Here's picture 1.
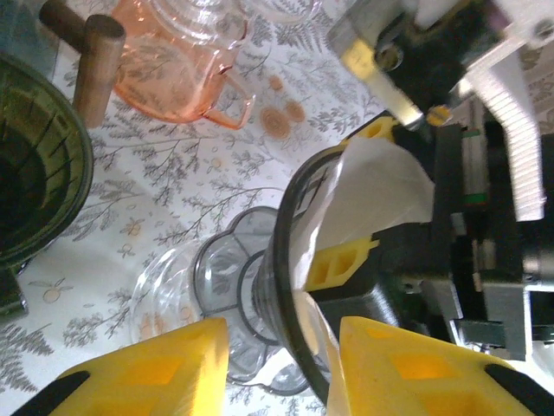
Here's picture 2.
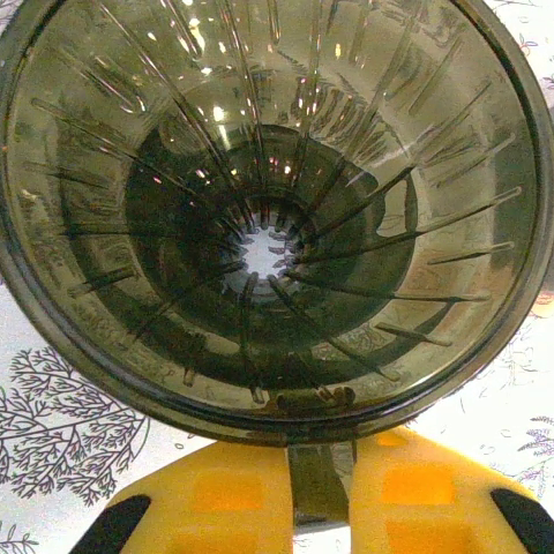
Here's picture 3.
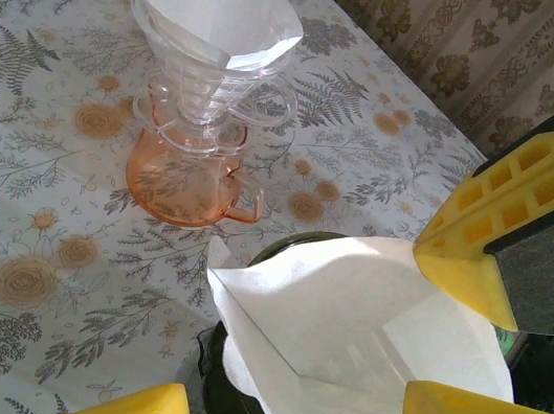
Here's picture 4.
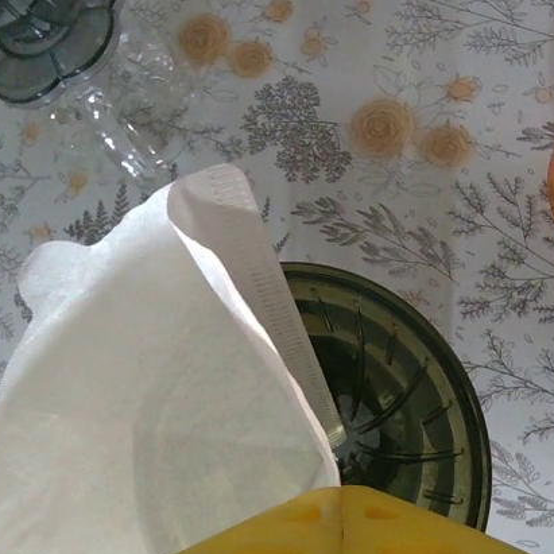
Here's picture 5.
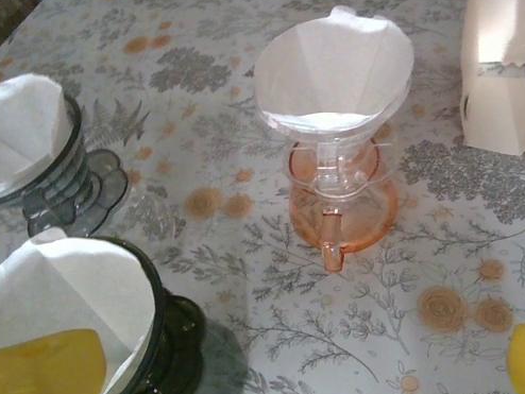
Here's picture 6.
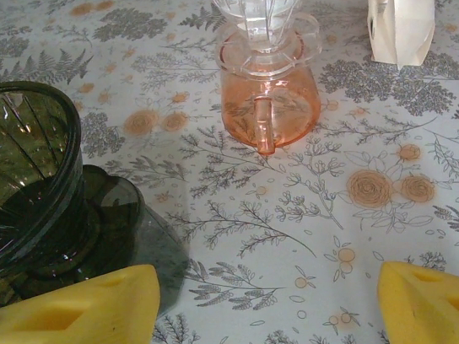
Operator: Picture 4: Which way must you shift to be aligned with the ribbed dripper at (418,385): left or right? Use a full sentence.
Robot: The ribbed dripper at (418,385) is positioned to the gripper's right.
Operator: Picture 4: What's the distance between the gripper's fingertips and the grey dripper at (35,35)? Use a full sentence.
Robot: Measured at the fingertips, my distance to the grey dripper at (35,35) is 27.2 cm.
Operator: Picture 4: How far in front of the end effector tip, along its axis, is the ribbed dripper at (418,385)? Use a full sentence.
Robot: Along the tool axis, the ribbed dripper at (418,385) sits beyond the tool tip by 5.1 cm.
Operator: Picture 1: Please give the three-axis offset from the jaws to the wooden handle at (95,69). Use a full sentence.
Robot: To touch the wooden handle at (95,69), the robot must shift its gripper 10.7 cm left, 6.0 cm up and 13.5 cm forward.
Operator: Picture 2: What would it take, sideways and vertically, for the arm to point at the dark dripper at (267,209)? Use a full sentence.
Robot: The lateral and vertical move bringing the gripper in line with the dark dripper at (267,209) is 1.6 cm left and 2.9 cm up.
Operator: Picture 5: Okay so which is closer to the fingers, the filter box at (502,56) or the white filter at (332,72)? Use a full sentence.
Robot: Of the two candidates, the filter box at (502,56) and the white filter at (332,72), the one nearest the TCP is the white filter.
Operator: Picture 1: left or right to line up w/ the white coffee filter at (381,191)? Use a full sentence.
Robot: The lateral correction needed for the white coffee filter at (381,191) is to the right.
